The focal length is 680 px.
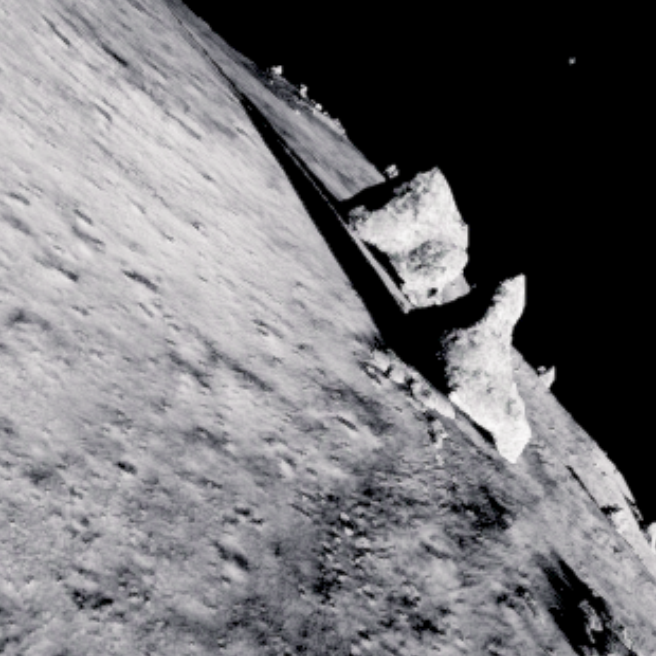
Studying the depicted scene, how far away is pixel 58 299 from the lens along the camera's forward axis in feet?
45.2

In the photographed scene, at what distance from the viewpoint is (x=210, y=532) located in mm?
13940

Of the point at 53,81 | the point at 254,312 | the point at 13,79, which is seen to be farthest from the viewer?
the point at 254,312

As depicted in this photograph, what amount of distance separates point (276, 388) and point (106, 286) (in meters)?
6.22

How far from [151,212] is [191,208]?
2.80 metres

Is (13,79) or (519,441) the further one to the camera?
(519,441)

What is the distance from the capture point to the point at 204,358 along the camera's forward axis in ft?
58.2

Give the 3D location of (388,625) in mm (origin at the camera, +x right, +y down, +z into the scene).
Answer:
(1132, 6494, 17224)

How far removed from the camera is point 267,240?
87.6 ft

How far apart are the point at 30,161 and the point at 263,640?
37.7 feet

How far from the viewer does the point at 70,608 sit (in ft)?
33.5

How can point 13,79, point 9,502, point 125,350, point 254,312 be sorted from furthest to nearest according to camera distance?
point 254,312 > point 13,79 > point 125,350 > point 9,502

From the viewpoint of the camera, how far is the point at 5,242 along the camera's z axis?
1309cm

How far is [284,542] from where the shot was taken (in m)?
15.8

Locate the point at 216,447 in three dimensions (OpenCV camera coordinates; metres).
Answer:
(-2.62, 2.62, 15.88)

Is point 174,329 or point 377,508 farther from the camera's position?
point 377,508

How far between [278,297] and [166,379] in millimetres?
8871

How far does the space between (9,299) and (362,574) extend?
10608 millimetres

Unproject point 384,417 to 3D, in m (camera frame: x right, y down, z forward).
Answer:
(1.70, 2.86, 24.87)

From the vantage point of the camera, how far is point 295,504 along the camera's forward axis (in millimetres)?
17137

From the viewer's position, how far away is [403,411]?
26.7m

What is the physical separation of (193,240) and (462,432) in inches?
583

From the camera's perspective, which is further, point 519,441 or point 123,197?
point 519,441
